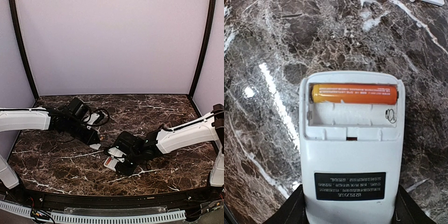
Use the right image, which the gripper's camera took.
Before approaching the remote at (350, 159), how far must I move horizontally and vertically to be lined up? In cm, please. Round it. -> Right: 0 cm and up: 3 cm.
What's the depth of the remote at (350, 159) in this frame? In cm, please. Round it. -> Around 8 cm.
